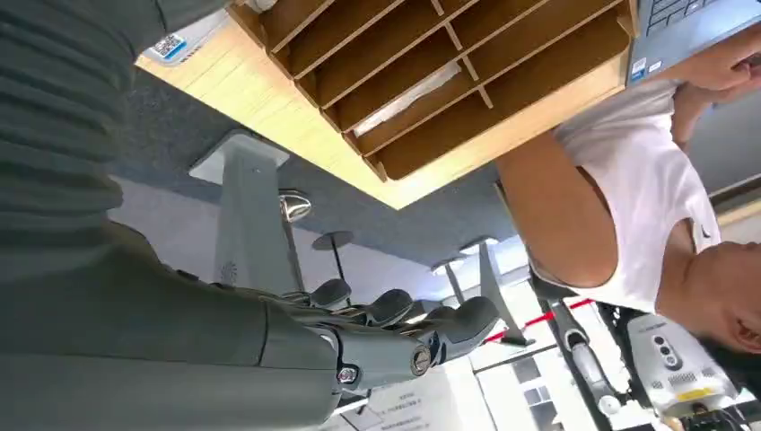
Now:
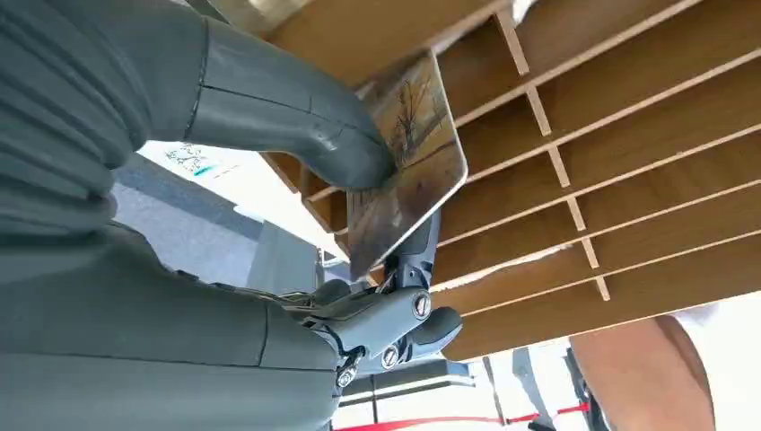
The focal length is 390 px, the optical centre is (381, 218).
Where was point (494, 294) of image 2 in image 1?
[413, 118]
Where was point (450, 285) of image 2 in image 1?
[381, 118]
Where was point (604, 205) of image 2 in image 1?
[473, 28]
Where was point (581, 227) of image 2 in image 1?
[459, 47]
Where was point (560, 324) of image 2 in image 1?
[463, 135]
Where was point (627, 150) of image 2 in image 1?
out of view
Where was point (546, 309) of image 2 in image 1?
[453, 128]
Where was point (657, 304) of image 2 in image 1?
[523, 103]
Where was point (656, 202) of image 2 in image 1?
[504, 18]
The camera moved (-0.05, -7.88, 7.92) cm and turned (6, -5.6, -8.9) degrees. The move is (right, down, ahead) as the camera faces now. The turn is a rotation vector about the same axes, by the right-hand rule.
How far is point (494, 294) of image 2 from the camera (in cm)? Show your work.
Same point in image 1: (413, 118)
Lens distortion: small
With the camera's turn undone = (413, 118) rotated by (-6, 5.6, 8.9) degrees = (463, 168)
Shift in y = 168 - 294 = -126 px
Pixels from centre = 168 - 218 = -50 px
Depth = (focal length * move down - pixels from centre * move ahead) / shift = (390 * (-7.88) - (-50) * 7.92) / (-126) = (-3073.2 - (-396)) / (-126) = -2677.2 / (-126) = 21.2 cm
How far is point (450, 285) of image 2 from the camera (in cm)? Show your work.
Same point in image 1: (381, 118)
Lens distortion: small
With the camera's turn undone = (381, 118) rotated by (-6, 5.6, 8.9) degrees = (431, 164)
Shift in y = 164 - 285 = -121 px
Pixels from centre = 164 - 218 = -54 px
Depth = (focal length * move down - pixels from centre * move ahead) / shift = (390 * (-7.88) - (-54) * 7.92) / (-121) = (-3073.2 - (-427.68)) / (-121) = -2645.52 / (-121) = 21.9 cm
